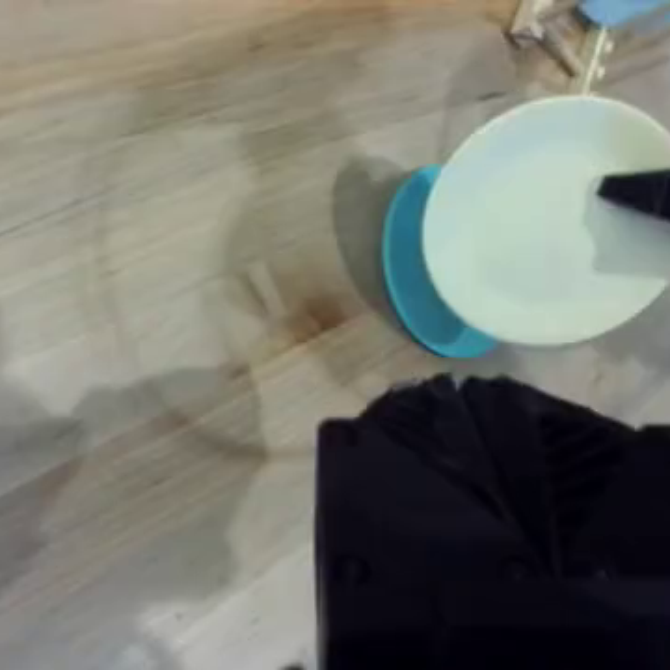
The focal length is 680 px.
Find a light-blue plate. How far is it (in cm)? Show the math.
Position in the image: (432, 324)
Endpoints: (400, 189), (455, 357)
Apparent size = sqrt((455 - 400)^2 + (357 - 189)^2) = 177 px
Actual size ≈ 10.1 cm
Distance = focal length * actual size / apparent size = 680 * 10.1 / 177 = 38.8 cm
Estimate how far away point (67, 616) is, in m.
0.27
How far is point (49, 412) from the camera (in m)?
0.27
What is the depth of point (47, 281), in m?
0.28
